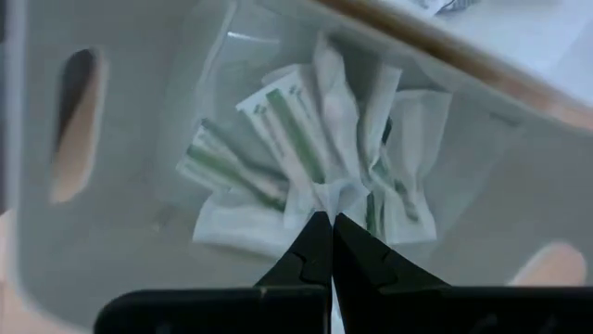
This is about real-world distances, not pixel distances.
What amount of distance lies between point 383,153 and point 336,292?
8.3 centimetres

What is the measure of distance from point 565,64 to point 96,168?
0.240 metres

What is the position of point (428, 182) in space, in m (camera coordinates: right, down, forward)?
(0.071, 0.007, 0.165)

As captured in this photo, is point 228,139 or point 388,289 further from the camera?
point 228,139

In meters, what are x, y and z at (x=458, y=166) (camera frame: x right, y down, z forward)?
(0.086, -0.002, 0.161)

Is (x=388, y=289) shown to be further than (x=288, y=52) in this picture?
No

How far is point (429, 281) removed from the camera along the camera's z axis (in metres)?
0.058

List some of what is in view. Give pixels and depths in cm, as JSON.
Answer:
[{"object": "packet", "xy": [345, 197], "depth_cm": 14.7}]

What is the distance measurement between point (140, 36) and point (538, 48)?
183 millimetres

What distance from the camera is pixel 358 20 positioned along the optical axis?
12.8 cm

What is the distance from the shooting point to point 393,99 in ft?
0.449

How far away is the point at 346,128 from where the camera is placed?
0.446 feet

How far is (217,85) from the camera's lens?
148 millimetres

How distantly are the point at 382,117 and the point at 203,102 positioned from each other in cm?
8.8

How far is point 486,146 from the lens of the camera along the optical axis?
0.155 meters

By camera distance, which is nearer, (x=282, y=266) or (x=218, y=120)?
(x=282, y=266)

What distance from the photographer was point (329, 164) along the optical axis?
142mm

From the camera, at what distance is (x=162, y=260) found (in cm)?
17.1
